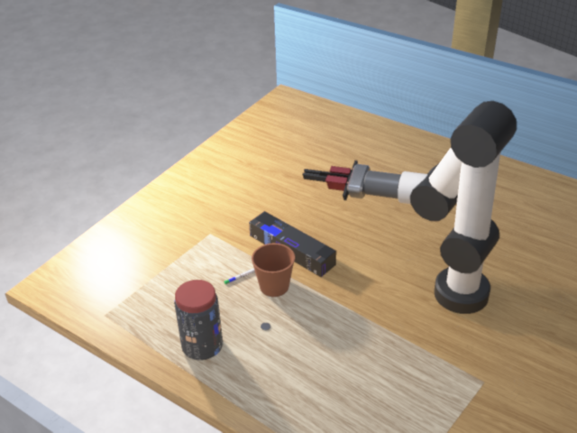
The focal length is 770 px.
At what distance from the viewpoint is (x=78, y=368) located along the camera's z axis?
216.9cm

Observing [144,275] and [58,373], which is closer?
[144,275]

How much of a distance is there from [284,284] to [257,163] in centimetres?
44.6

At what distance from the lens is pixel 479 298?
1432 mm

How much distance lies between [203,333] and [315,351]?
209 millimetres

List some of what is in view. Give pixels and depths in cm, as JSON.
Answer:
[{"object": "cup", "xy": [273, 262], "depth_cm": 151.6}, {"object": "box", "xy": [296, 241], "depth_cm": 155.6}, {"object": "jar", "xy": [198, 319], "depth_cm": 130.2}]

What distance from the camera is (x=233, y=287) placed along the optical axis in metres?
1.516

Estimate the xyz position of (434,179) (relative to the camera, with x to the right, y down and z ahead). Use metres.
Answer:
(0.261, -0.065, 1.395)

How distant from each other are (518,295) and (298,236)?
43.8cm

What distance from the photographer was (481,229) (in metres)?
1.344

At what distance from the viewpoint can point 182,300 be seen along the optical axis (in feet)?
4.264

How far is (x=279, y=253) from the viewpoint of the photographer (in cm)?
150.3

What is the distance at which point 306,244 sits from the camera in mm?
1549

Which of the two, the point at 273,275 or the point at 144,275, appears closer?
the point at 273,275

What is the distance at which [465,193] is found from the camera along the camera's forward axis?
1307 mm

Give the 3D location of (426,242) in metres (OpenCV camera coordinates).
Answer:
(0.285, 0.053, 1.606)

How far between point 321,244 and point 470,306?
31.1 centimetres
